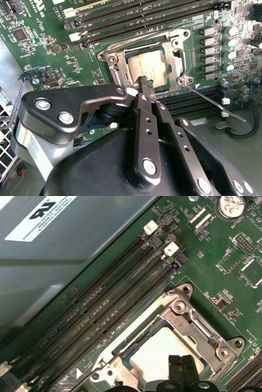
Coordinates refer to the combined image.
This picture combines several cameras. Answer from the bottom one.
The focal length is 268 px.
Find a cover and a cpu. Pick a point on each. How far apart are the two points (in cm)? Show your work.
Cover: pixel (183, 311), depth ~ 19.2 cm
Cpu: pixel (155, 350), depth ~ 19.0 cm
Difference in the image plane ~ 3.4 cm
Depth difference = 19.2 - 19.0 = 0.2 cm
Total distance = sqrt(difference in the image plane**2 + depth difference**2) = sqrt(3.4**2 + 0.2**2) = 3.4 cm
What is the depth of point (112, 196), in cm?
13.0
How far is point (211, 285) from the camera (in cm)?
19.9
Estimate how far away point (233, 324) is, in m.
0.199
